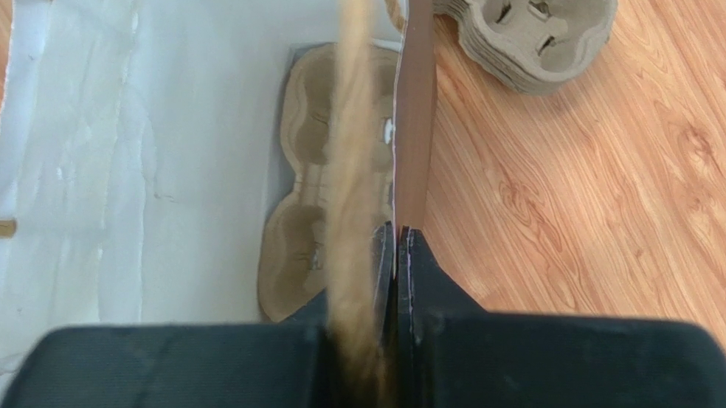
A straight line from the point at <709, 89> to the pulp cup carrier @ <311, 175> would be 396 mm long.
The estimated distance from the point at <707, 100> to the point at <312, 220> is 398 mm.
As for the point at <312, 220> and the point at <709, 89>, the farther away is the point at <709, 89>.
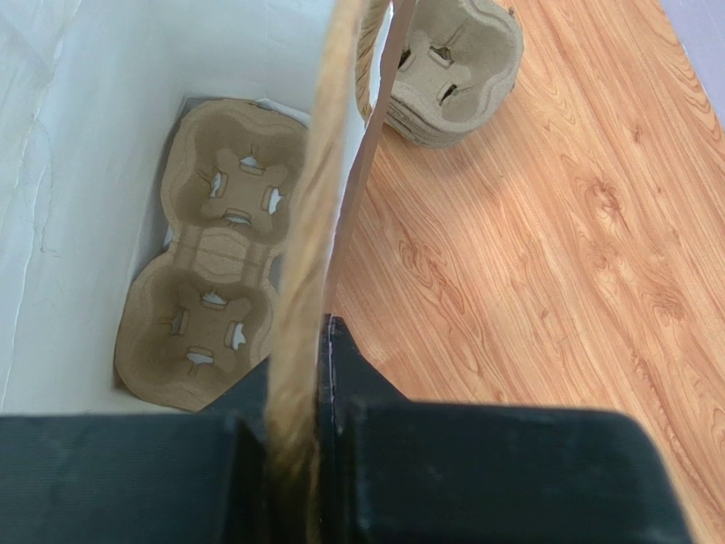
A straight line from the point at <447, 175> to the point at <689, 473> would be 364 mm long.
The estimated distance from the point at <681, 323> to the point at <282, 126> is 419 mm.
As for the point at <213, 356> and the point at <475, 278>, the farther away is the point at <475, 278>.
